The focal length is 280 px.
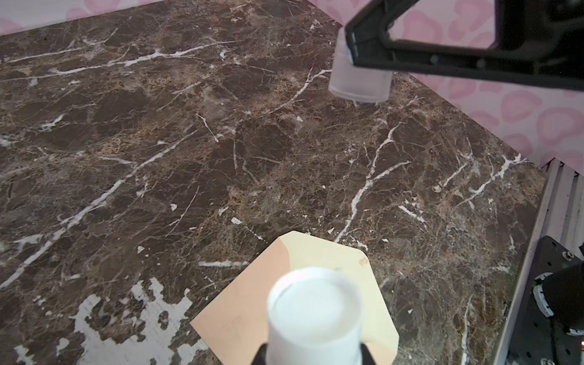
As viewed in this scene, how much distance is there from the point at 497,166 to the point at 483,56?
472 millimetres

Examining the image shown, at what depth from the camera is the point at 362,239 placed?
13.31 inches

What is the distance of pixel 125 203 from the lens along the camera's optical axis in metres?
0.312

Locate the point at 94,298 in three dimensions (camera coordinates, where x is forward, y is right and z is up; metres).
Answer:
(0.257, -0.172, -0.096)

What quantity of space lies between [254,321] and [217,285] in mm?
50

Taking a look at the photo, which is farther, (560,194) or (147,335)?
(560,194)

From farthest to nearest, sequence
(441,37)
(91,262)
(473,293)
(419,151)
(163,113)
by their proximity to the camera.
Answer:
(441,37) > (419,151) > (163,113) > (473,293) > (91,262)

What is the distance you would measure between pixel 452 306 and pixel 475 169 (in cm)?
24.1

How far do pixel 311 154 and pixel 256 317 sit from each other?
215 mm

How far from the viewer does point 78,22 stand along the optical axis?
462 millimetres

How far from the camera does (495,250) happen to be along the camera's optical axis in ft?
1.203

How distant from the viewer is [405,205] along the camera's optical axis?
0.380 metres

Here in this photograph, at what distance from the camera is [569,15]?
0.260 feet

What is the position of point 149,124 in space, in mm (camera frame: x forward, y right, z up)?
(377, -179, 67)

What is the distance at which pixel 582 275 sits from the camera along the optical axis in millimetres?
280

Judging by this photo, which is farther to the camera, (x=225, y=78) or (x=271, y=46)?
(x=271, y=46)

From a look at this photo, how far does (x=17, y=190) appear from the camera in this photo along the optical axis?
0.984 ft

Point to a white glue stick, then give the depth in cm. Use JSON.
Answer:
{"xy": [314, 316], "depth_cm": 6.2}
